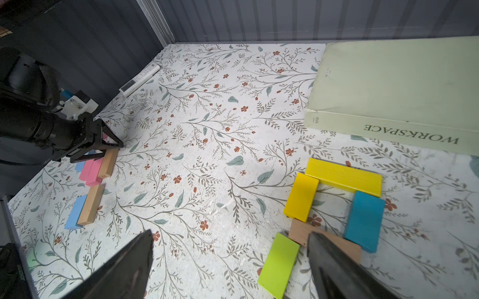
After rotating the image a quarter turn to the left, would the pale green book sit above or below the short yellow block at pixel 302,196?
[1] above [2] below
1
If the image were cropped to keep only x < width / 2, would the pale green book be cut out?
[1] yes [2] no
1
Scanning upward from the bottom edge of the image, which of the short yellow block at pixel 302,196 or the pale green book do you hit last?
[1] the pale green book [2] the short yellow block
1
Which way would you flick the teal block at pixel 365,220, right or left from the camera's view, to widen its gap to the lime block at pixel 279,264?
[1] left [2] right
2
